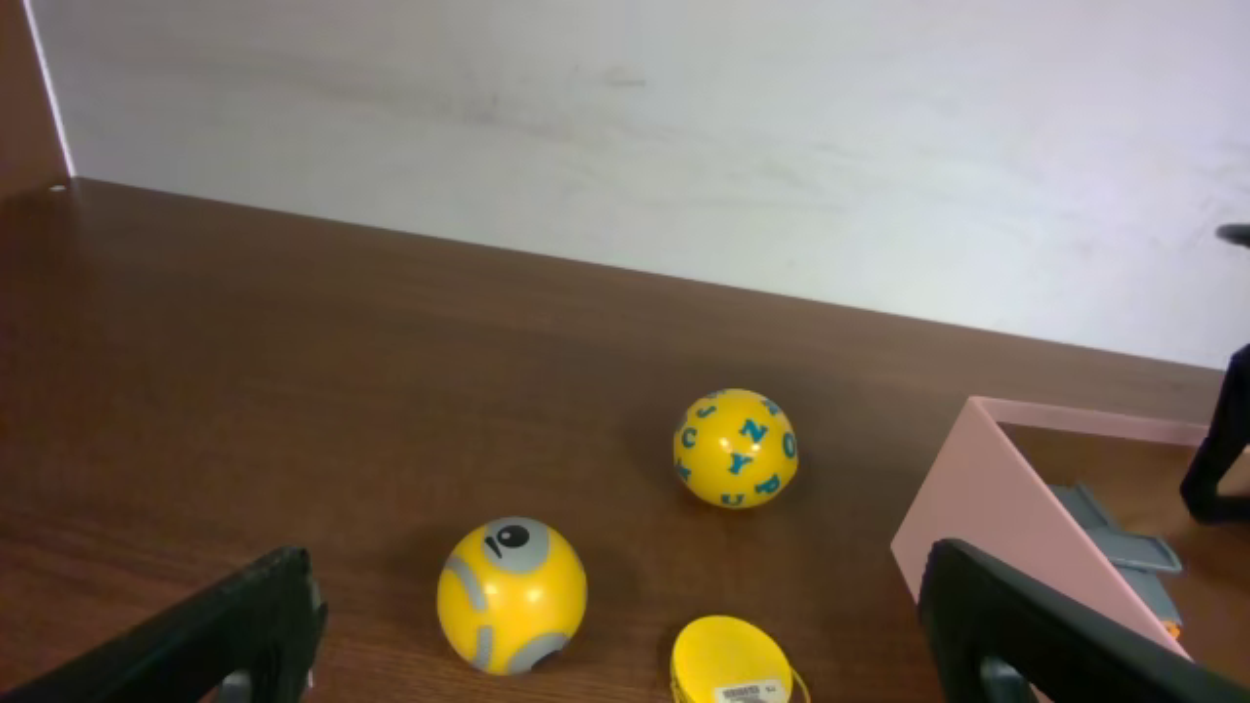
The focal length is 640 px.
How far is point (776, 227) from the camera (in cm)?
59.4
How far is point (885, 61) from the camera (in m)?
0.524
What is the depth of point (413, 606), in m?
0.272
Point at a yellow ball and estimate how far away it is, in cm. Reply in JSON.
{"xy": [514, 575], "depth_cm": 22.7}
